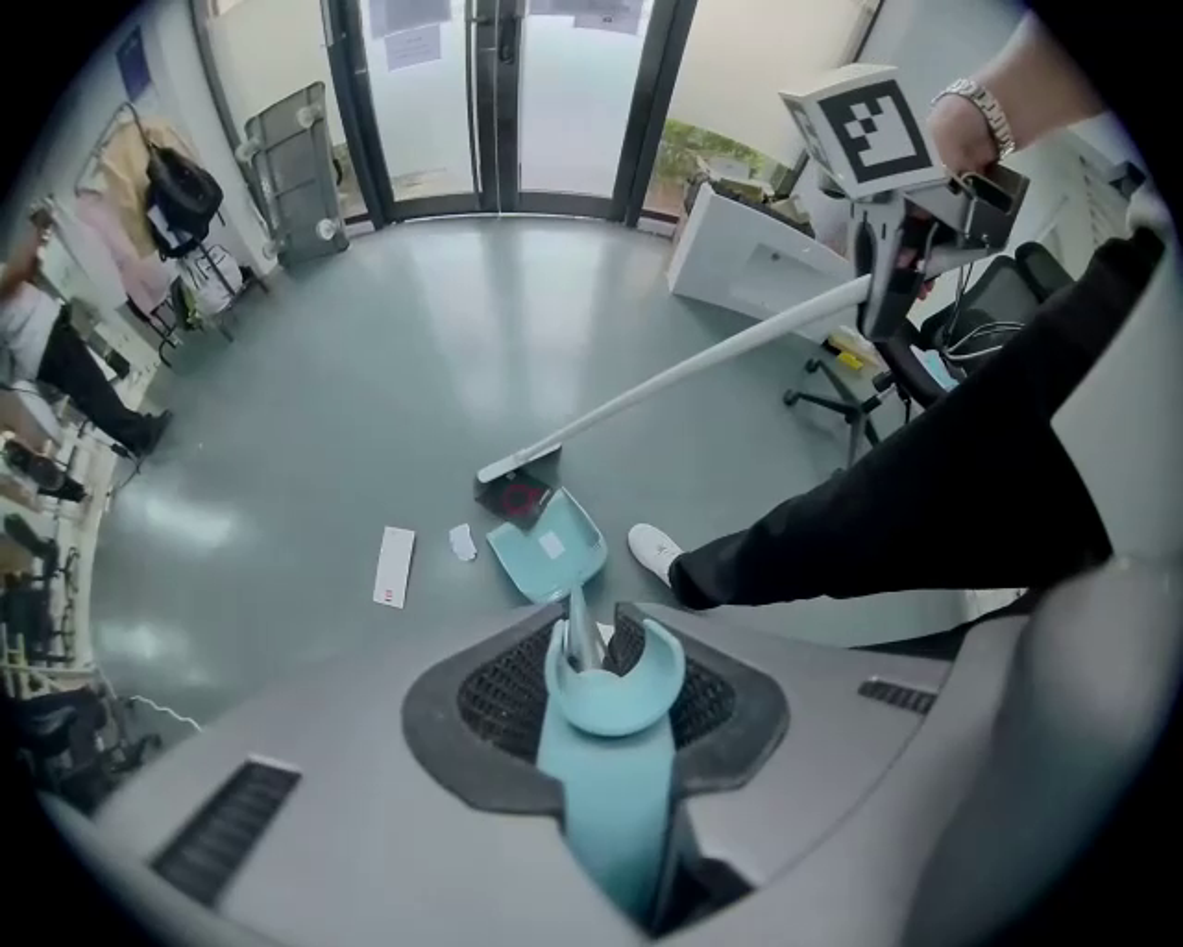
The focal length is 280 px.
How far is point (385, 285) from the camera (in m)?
1.02
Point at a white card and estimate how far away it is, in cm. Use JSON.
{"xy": [396, 541], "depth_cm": 65.6}
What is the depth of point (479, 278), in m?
1.09
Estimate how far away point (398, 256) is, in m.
1.12
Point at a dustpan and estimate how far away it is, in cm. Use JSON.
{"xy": [551, 557], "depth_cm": 71.0}
